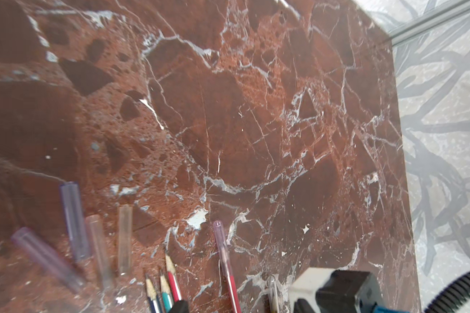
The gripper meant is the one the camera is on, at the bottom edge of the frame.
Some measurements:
Q1. does the gripper's pointing line pass within 1 in of the red pencil at pixel (169, 261)
Write 1 for yes and 0 for no.
A1. 0

Q2. Looking down the gripper's axis, how far ahead of the tips is the red pencil at pixel (169, 261) in inches? Use a full sentence.
A2. In the gripper's forward direction, the gap from the tips to the red pencil at pixel (169, 261) measures 3.1 in.

